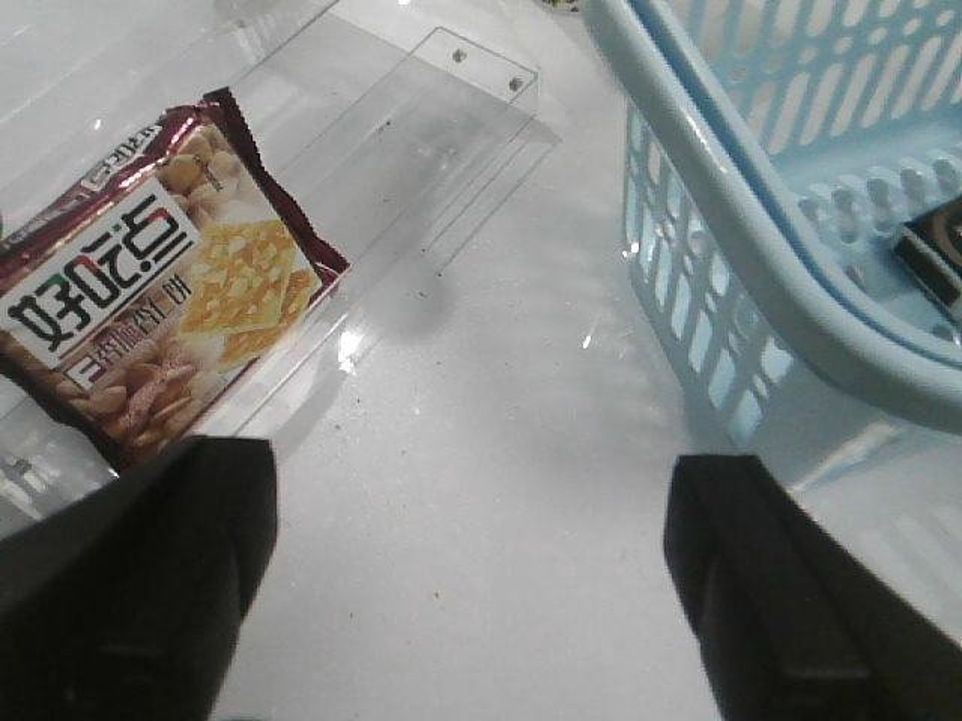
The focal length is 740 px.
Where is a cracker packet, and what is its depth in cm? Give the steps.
Position in the image: (175, 263)
Edges: (27, 389), (278, 186)
Size in the image = √((278 - 27)² + (389 - 186)²) = 323 px
Real size ≈ 13.5 cm
Depth = focal length × real size / size in the image = 740 × 13.5 / 323 = 30.9 cm
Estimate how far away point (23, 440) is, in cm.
37.6
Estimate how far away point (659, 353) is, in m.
0.388
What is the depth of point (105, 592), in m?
0.076
